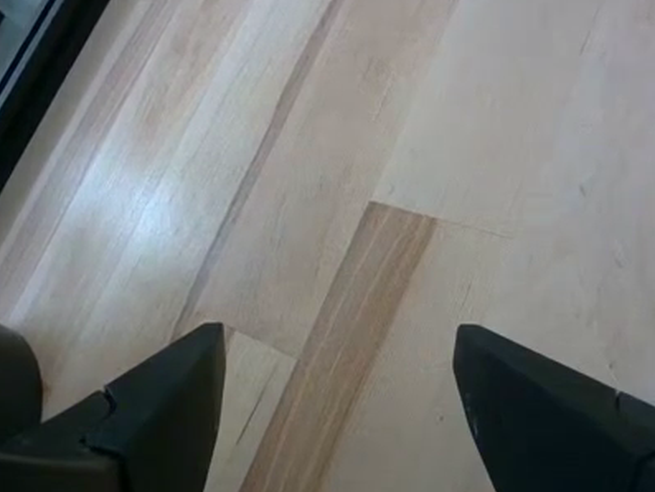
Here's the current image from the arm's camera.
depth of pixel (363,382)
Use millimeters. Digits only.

147

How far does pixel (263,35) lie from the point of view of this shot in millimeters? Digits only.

213

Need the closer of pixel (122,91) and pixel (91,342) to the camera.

pixel (91,342)

